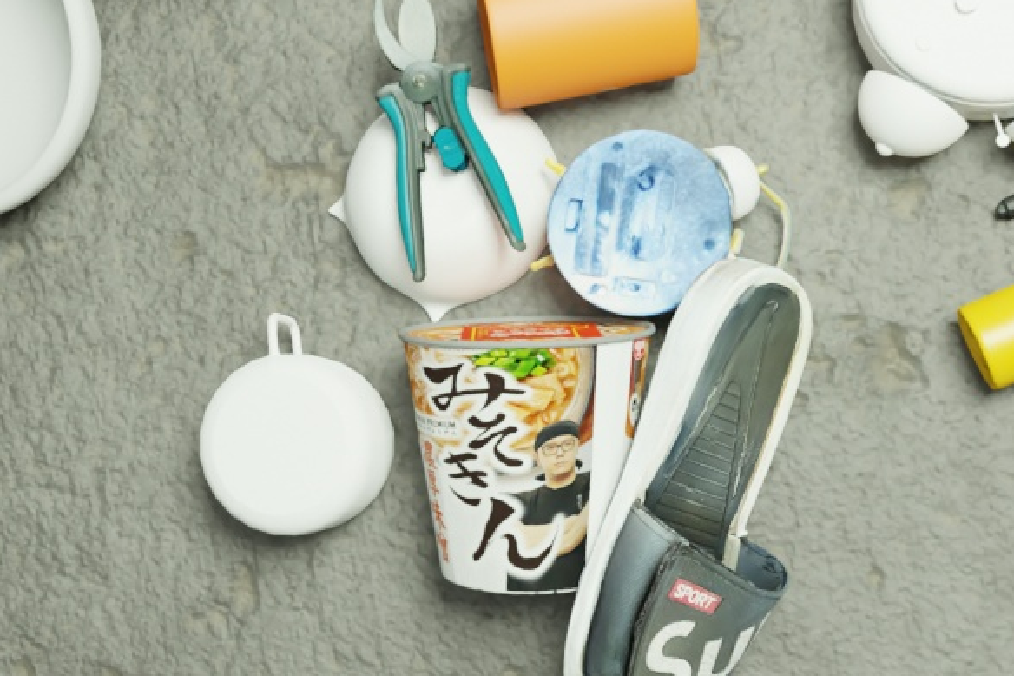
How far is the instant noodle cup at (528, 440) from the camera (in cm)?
78.2
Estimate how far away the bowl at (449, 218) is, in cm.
82.1
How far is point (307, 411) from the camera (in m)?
0.80
